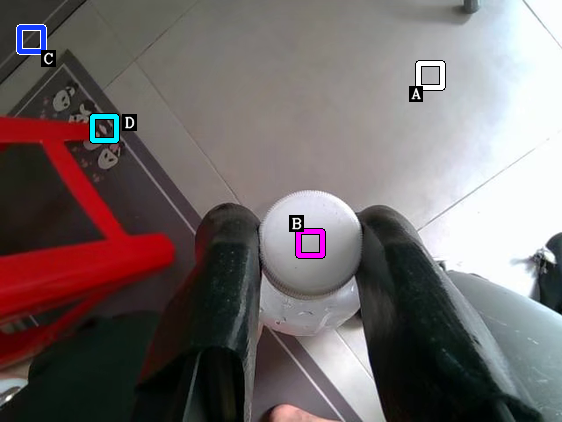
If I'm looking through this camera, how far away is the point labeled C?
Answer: 725 mm.
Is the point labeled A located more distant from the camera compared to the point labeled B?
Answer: Yep.
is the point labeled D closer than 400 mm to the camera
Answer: Nope.
